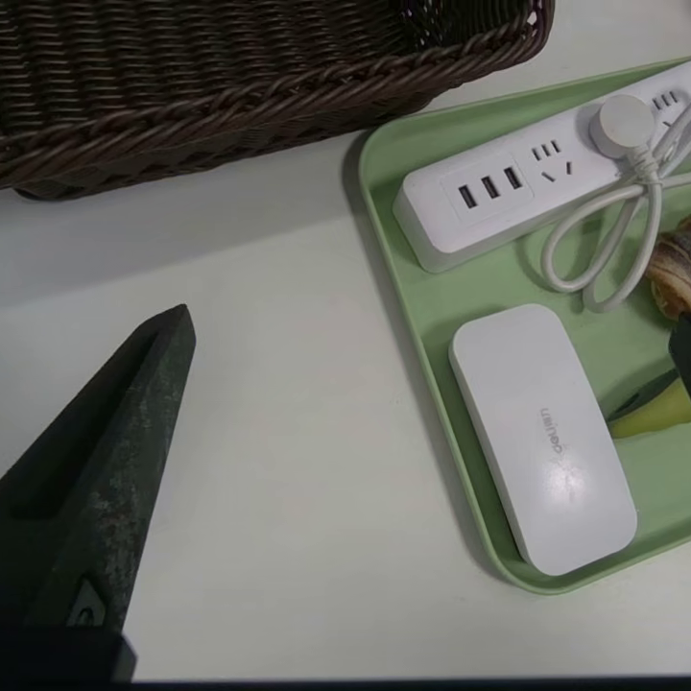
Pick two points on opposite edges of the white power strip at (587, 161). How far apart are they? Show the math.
True size ≈ 4.8 cm
Endpoints: (565, 112), (600, 190)
Size in pixels = √((600 − 565)² + (190 − 112)²) = 85 px
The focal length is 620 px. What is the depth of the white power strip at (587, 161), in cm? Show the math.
Distance from the camera = focal length × true size ÷ size in pixels = 620 × 4.8 ÷ 85 = 35.0 cm
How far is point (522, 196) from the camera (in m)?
0.33
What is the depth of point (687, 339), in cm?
11.9
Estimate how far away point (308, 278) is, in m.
0.34
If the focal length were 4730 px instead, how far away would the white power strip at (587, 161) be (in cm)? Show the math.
Distance from the camera = focal length × true size ÷ size in pixels = 4730 × 4.8 ÷ 85 = 267.1 cm
